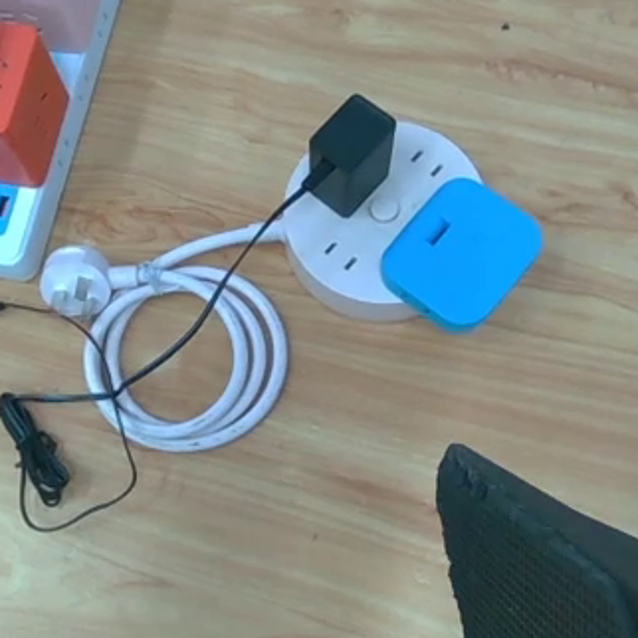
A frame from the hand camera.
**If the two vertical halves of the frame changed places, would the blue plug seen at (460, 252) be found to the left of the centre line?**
yes

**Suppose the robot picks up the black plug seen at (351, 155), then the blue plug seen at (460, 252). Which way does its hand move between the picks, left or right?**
right

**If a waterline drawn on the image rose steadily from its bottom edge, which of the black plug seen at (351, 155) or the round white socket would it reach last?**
the black plug

